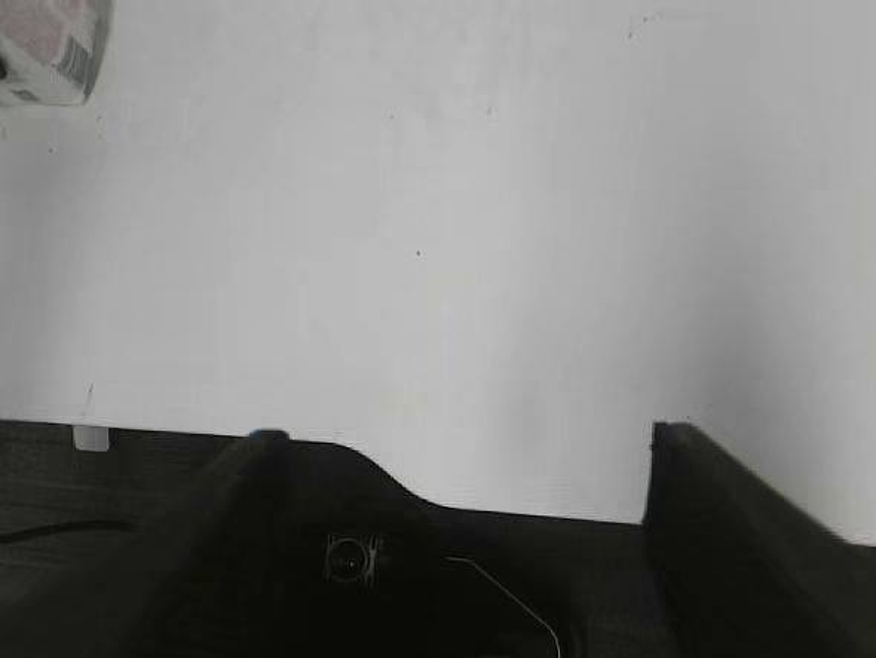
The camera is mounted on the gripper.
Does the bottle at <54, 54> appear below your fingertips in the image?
no
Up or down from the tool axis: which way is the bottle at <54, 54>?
up
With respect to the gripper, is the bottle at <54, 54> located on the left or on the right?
left
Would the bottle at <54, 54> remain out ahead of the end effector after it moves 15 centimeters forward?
yes
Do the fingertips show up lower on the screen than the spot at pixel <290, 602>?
no
